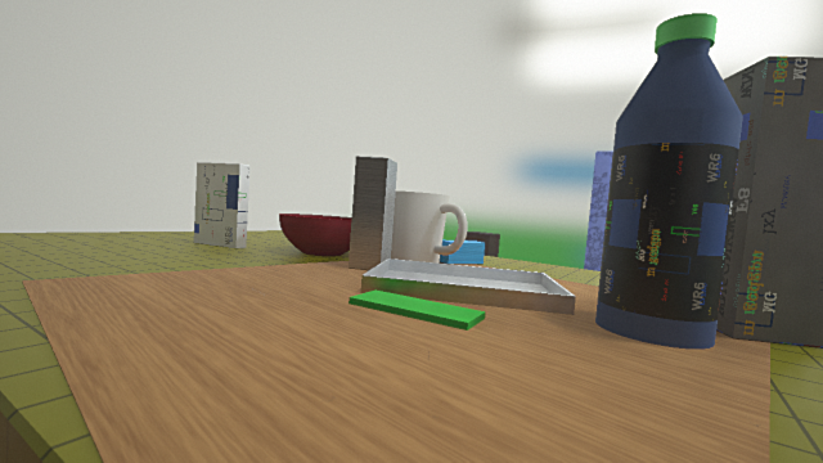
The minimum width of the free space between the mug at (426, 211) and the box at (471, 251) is 0.6 cm.
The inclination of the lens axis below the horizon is 3 degrees.
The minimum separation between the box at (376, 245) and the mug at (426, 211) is 0.9 cm.
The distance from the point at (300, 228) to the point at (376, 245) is 10.7 cm.
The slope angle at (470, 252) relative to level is 90 degrees.
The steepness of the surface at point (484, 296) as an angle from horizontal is 90 degrees.
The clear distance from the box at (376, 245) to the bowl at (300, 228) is 3.0 cm.
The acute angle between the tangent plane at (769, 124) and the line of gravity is 0 degrees.
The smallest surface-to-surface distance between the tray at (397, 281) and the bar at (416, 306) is 0.6 cm.
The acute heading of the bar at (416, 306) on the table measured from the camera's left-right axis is 28 degrees.
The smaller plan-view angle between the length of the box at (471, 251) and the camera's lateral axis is 30 degrees.
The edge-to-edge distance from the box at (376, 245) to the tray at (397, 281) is 0.5 cm.
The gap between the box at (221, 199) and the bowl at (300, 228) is 4.1 cm.
